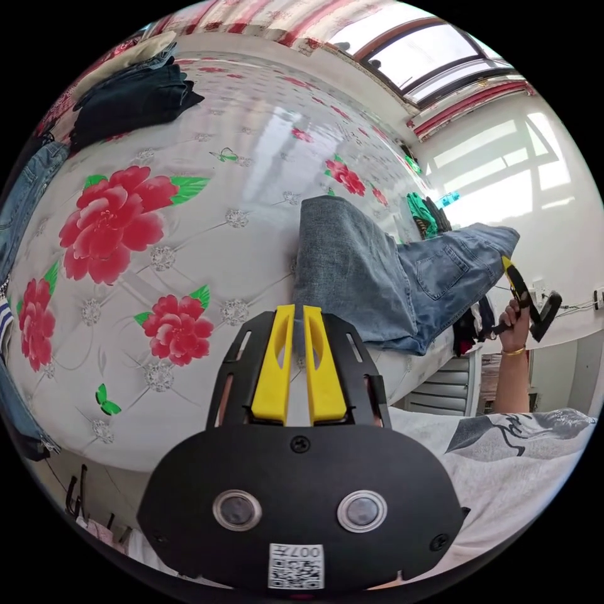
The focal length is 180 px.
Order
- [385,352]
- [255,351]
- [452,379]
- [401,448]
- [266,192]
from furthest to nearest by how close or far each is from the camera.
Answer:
[452,379] > [385,352] > [266,192] > [255,351] > [401,448]

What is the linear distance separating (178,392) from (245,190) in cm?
34.2

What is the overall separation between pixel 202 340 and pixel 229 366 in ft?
0.532

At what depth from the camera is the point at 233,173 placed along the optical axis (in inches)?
10.60

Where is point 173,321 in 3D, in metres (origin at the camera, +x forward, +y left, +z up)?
(0.190, 0.166, -0.019)

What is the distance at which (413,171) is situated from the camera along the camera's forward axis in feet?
3.453

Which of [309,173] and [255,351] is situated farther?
[309,173]

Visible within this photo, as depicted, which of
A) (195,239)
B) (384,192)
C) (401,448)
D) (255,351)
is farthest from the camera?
(384,192)

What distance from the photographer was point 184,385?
7.09 inches

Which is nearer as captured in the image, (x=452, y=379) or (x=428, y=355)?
(x=428, y=355)

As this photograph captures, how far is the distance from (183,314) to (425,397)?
2.023 m

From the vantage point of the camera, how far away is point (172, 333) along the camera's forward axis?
0.187 metres

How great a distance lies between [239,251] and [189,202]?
0.125 meters

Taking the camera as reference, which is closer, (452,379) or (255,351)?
(255,351)

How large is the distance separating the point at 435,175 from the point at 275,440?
2129mm

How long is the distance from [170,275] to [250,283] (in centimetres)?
11.6

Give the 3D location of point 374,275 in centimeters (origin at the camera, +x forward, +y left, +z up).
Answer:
(30.7, -13.0, 5.7)

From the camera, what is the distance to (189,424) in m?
0.169

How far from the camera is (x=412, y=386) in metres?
0.441

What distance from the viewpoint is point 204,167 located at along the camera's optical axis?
240 millimetres

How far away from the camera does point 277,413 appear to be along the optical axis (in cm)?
6.0

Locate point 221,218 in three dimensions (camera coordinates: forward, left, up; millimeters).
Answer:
(246, 131, 141)

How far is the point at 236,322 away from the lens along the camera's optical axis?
23.2 centimetres
